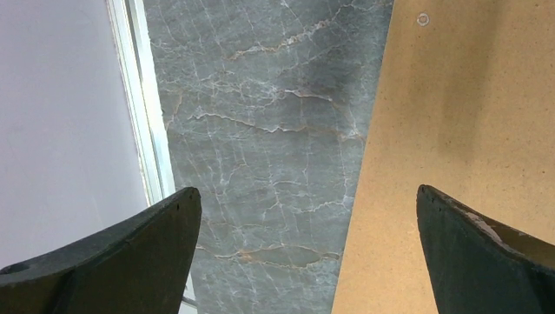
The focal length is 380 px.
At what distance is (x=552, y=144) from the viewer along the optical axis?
140 mm

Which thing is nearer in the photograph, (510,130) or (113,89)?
(510,130)

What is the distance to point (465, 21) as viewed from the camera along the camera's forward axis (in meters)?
0.137

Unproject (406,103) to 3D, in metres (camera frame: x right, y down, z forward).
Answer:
(0.057, -0.023, 0.160)

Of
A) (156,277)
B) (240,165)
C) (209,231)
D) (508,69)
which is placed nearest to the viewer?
(156,277)

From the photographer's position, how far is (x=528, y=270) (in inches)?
2.69

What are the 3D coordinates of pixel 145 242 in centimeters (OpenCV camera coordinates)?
(-3.4, 2.2, 10.2)

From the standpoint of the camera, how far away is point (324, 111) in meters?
0.185

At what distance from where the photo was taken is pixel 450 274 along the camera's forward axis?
108 mm

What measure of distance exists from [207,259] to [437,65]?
0.209 m

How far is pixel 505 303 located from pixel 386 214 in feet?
0.372

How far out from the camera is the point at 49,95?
266 mm

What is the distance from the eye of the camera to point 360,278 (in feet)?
0.708

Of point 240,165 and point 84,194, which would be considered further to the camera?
point 84,194

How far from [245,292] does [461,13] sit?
227 mm

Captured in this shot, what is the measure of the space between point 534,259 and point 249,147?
162 millimetres

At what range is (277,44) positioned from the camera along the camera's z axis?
0.182 meters

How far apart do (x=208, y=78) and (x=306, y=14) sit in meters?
0.070

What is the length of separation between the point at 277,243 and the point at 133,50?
168 millimetres

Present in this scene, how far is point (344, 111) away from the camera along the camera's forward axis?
0.179 m

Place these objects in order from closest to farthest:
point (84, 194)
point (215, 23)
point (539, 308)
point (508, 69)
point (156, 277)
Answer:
point (539, 308)
point (156, 277)
point (508, 69)
point (215, 23)
point (84, 194)

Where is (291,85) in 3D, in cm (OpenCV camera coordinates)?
(0.7, -3.6, 18.8)

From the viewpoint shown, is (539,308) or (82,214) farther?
(82,214)
